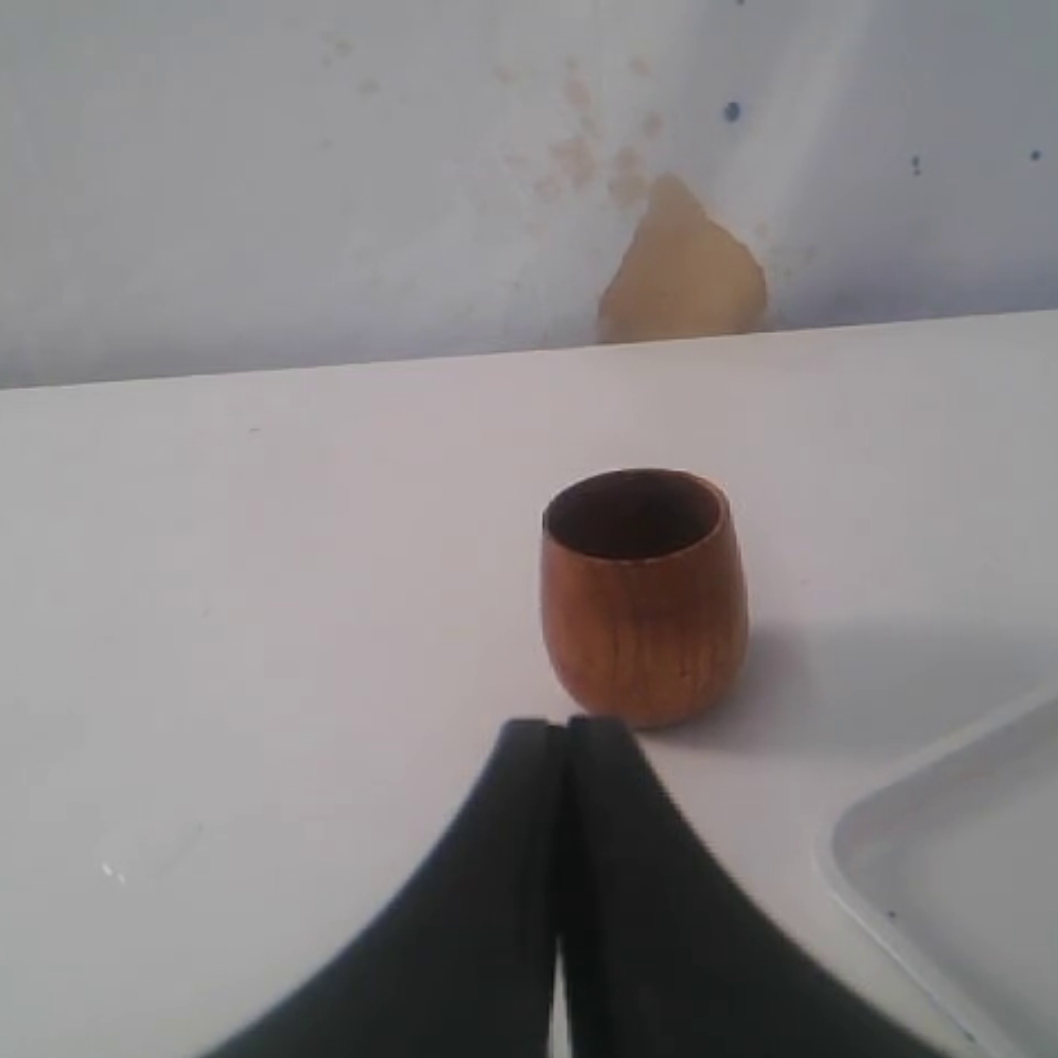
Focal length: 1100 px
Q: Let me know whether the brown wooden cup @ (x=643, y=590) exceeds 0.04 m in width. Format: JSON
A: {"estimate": true}
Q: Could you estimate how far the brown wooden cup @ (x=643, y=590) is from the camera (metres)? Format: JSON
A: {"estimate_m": 0.359}
